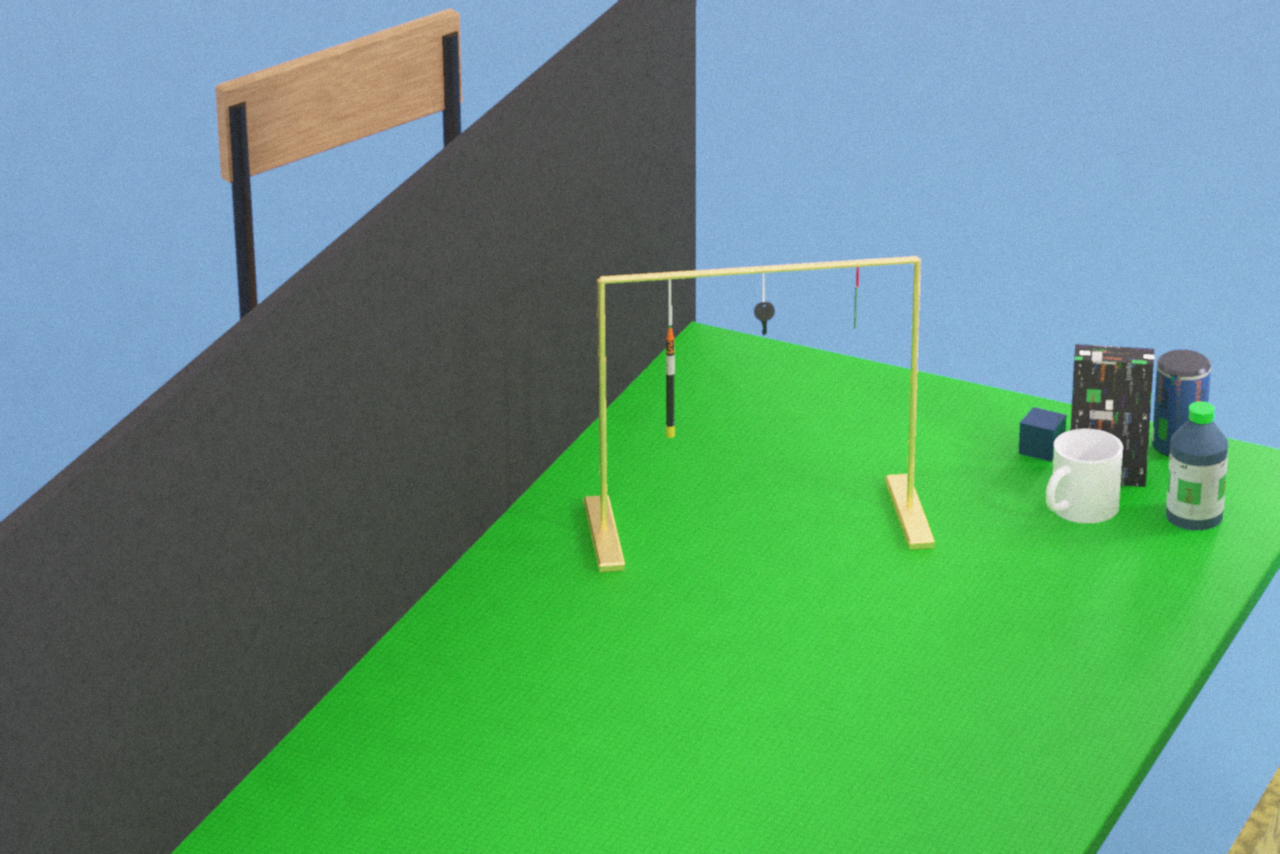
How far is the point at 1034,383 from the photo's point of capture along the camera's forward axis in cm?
671.6

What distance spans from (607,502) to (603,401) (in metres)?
0.188

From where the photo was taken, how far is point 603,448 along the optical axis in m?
4.757

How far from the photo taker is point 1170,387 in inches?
194.08

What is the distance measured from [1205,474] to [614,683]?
30.54 inches

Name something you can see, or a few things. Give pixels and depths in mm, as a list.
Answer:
- bottle (1197,471): 4788 mm
- pen (670,384): 4725 mm

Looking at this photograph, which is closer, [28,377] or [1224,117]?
[28,377]

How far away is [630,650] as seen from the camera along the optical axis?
460.6 centimetres

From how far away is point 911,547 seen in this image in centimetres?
479.0

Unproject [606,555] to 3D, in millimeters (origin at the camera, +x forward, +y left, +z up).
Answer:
(4764, 40, -152)

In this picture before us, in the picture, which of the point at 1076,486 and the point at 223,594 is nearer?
the point at 223,594

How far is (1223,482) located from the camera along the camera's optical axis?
4.814m

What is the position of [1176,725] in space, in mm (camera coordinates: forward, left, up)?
(4507, -598, -333)

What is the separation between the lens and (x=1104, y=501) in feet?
15.863

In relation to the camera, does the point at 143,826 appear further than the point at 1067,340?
No

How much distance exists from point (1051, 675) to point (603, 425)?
23.98 inches

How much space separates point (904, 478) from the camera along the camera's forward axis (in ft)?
16.128

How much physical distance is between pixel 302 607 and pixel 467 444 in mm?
391
